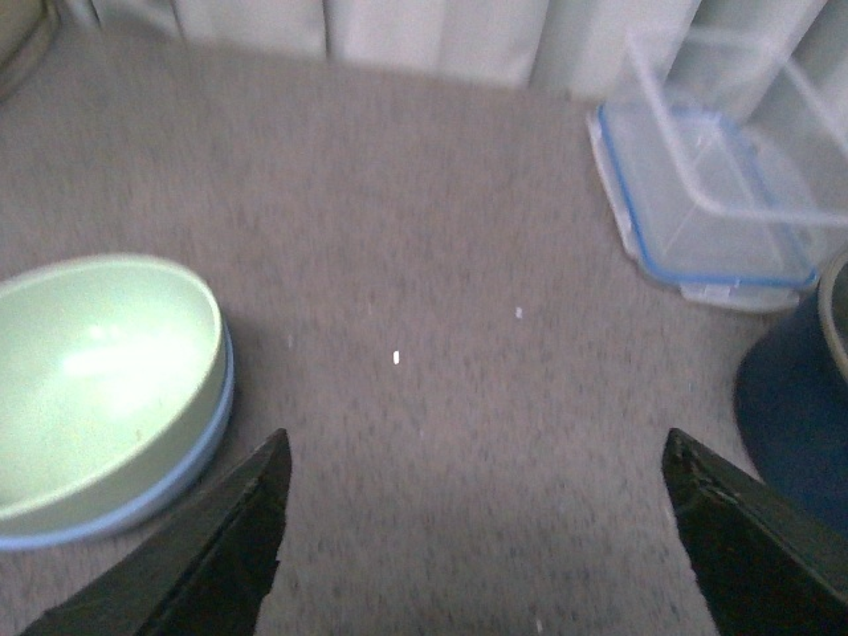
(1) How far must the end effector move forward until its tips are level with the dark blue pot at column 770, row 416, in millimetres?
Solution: about 142 millimeters
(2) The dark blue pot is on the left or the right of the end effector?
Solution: right
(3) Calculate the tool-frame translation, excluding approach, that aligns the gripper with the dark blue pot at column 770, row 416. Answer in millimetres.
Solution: 176 millimeters right and 113 millimeters down
